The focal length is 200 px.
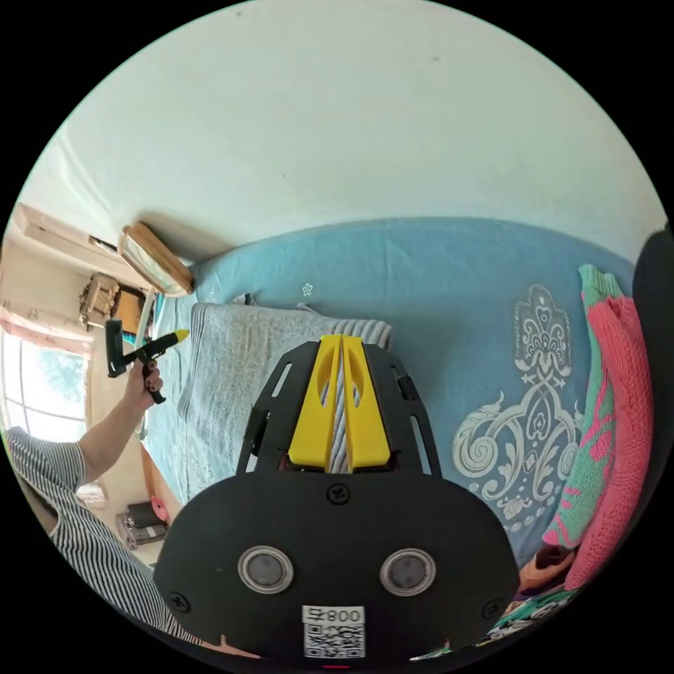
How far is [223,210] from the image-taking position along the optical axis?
1.387 ft

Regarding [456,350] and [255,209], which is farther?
[255,209]

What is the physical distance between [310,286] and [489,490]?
0.518 metres

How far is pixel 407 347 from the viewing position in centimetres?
30.9

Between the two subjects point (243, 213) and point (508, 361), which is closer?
point (508, 361)

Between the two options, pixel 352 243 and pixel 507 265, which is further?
pixel 352 243

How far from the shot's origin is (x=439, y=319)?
0.962ft

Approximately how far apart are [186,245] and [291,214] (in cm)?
56.1

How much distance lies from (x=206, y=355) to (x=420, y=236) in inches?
24.84

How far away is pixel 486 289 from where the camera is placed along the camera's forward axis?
265mm

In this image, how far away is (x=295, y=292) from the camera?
427 millimetres

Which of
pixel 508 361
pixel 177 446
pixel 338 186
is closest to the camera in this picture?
pixel 508 361

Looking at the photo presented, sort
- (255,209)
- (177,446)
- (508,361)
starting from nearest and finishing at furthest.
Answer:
(508,361) < (255,209) < (177,446)

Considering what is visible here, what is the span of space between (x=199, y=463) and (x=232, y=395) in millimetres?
365

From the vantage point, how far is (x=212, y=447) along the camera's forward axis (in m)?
0.456

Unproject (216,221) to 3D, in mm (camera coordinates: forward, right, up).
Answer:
(474, -384, 378)

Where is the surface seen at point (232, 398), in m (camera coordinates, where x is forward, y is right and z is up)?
(0.430, -0.262, -0.136)

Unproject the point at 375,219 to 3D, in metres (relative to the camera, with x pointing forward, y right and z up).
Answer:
(0.390, 0.081, 0.279)

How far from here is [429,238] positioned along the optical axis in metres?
0.320

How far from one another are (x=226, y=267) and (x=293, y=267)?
338 mm

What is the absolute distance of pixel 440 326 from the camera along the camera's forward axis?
0.291 metres

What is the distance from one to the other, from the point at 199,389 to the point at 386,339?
0.555m

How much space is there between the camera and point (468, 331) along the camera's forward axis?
271 mm
